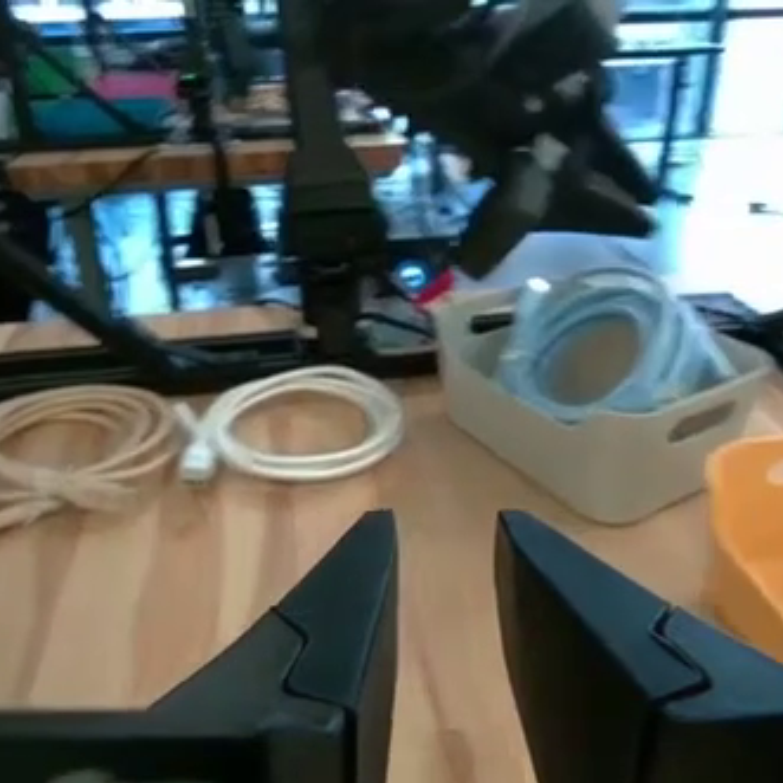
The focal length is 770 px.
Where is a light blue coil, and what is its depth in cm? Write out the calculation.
Location: (599, 296)
Endpoints: (500, 357), (708, 329)
Span in the image = √((708 - 500)² + (357 - 329)²) = 210 px
Physical span ≈ 13.7 cm
Distance from the camera = focal length × physical span / span in the image = 770 × 13.7 / 210 = 50.2 cm
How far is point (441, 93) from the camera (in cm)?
38.5
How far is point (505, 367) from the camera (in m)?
0.545
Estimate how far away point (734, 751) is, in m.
0.051
